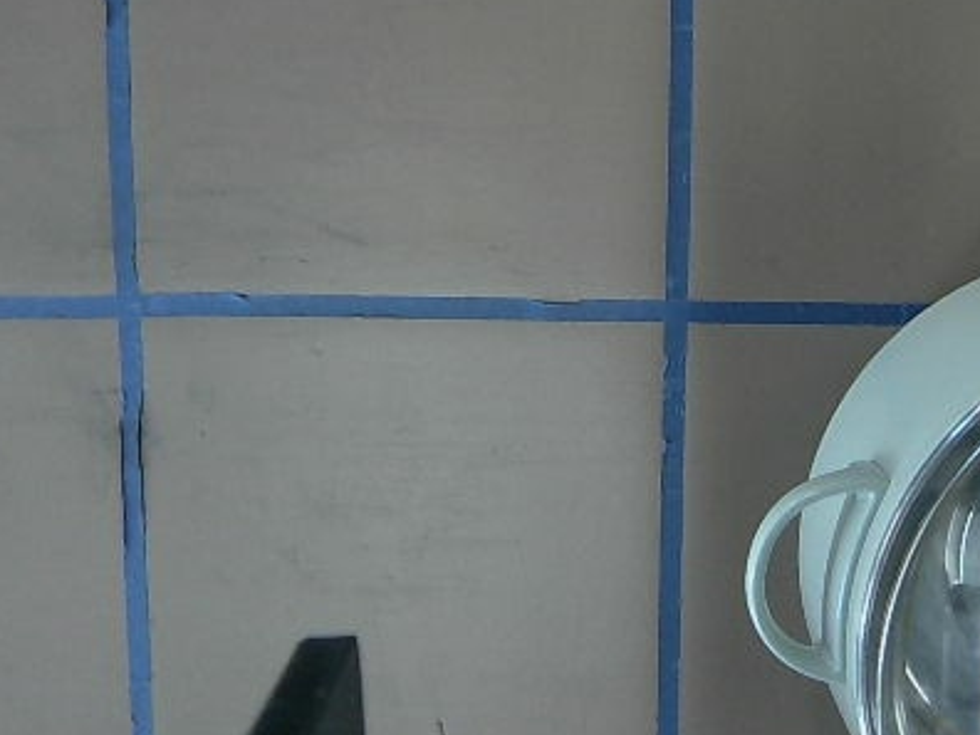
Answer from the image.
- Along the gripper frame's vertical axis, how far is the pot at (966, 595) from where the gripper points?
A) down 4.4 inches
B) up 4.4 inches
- A) down 4.4 inches
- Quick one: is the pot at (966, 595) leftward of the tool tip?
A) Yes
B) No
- B) No
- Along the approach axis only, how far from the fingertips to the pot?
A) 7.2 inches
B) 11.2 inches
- B) 11.2 inches
